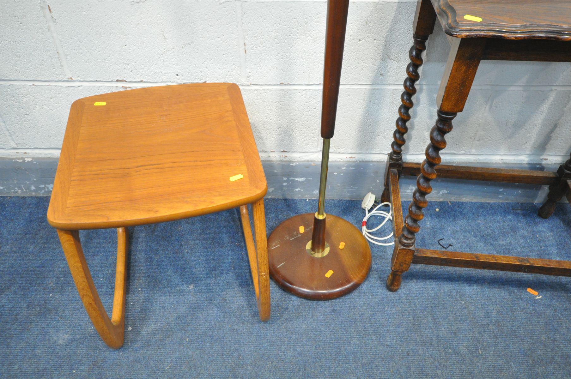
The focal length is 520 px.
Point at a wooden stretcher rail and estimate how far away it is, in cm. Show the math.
Location: (486, 173)
Edges: (402, 168), (558, 179)
Apparent span = sqrt((558 - 402)^2 + (179 - 168)^2) = 156 px
True span ≈ 48.3 cm
Depth = focal length * true span / apparent span = 520 * 48.3 / 156 = 161.0 cm
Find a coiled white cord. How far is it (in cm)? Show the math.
Location: (374, 229)
Edges: (373, 195), (377, 244)
Apparent span = sqrt((377 - 373)^2 + (244 - 195)^2) = 49 px
True span ≈ 15.7 cm
Depth = focal length * true span / apparent span = 520 * 15.7 / 49 = 166.6 cm
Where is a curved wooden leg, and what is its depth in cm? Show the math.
Location: (258, 254)
Edges: (252, 203), (264, 321)
Apparent span = sqrt((264 - 252)^2 + (321 - 203)^2) = 119 px
True span ≈ 29.0 cm
Depth = focal length * true span / apparent span = 520 * 29.0 / 119 = 126.7 cm
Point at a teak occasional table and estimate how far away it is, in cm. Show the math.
Location: (154, 177)
Edges: (61, 243), (246, 115)
Apparent span = sqrt((246 - 61)^2 + (243 - 115)^2) = 225 px
True span ≈ 49.9 cm
Depth = focal length * true span / apparent span = 520 * 49.9 / 225 = 115.3 cm
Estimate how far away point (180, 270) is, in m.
1.533
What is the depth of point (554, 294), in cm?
148.0
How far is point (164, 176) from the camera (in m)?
1.096
